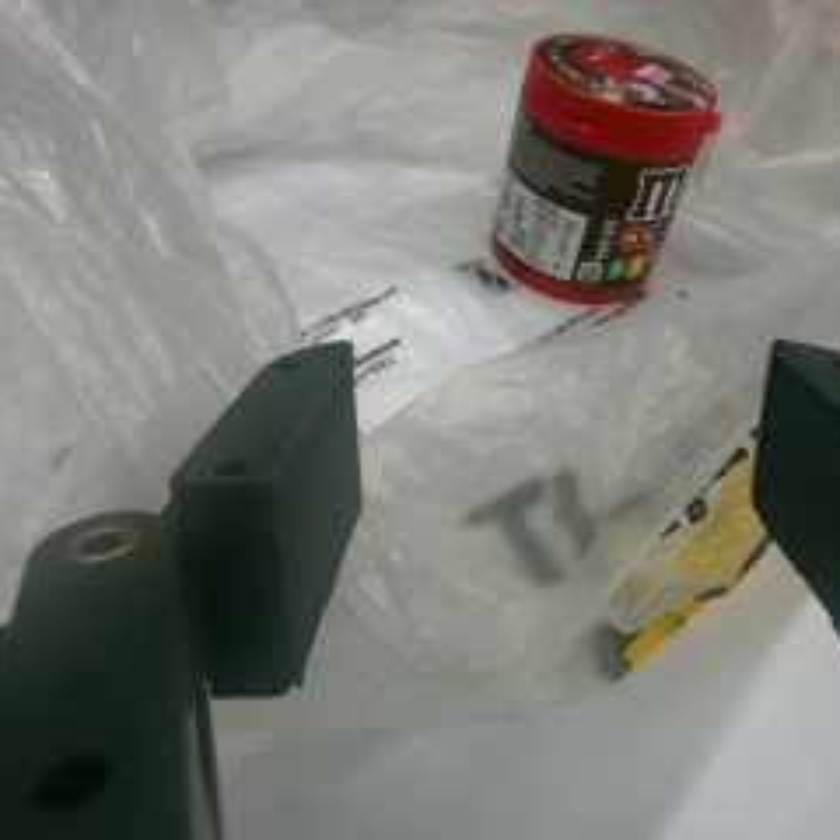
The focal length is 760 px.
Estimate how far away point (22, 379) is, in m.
0.185
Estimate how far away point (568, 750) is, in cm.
16.5
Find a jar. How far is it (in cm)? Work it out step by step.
Location: (603, 166)
Endpoints: (567, 300), (636, 47)
Size in the image = √((636 − 567)² + (300 − 47)²) = 262 px
Real size ≈ 8.8 cm
Depth = focal length × real size ÷ size in the image = 760 × 8.8 ÷ 262 = 25.5 cm
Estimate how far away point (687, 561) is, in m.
0.169
